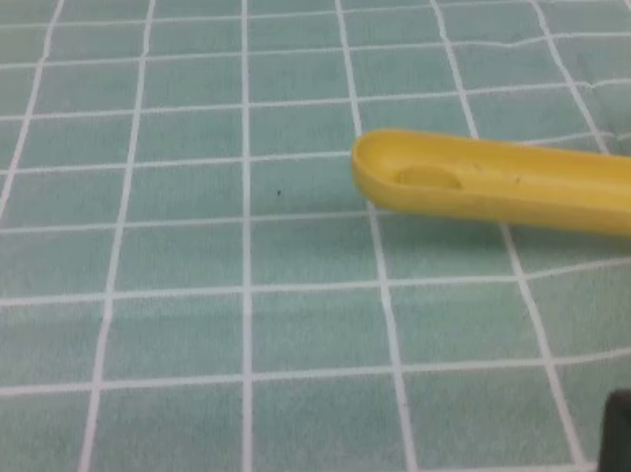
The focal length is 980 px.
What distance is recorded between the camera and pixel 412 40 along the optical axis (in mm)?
480

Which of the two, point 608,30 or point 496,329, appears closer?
point 496,329

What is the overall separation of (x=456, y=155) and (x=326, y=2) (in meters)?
0.231

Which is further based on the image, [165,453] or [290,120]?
[290,120]

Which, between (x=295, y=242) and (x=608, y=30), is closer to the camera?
(x=295, y=242)

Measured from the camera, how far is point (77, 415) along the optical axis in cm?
31.2

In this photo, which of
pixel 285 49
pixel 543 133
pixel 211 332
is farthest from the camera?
pixel 285 49

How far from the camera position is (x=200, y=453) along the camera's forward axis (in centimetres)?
30.1

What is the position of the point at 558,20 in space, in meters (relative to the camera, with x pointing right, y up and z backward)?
(0.120, 0.107, -0.491)

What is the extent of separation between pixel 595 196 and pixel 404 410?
90 millimetres

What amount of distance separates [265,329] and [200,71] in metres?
0.172

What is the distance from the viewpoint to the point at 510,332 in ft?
1.098

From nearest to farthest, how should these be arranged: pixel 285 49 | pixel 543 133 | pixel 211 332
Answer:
pixel 211 332
pixel 543 133
pixel 285 49

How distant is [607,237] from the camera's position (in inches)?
14.47

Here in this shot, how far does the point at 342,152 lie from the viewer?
41.4 cm

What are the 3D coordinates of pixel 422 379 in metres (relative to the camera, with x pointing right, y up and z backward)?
(0.034, -0.046, -0.320)

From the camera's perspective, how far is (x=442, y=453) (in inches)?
11.79

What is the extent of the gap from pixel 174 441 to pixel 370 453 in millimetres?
60

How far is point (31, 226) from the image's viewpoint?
381 mm

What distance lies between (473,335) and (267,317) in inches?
2.76

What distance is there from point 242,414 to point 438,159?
0.330 ft

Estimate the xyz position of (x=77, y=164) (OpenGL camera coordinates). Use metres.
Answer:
(-0.100, 0.030, -0.412)

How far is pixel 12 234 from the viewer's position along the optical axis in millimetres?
377
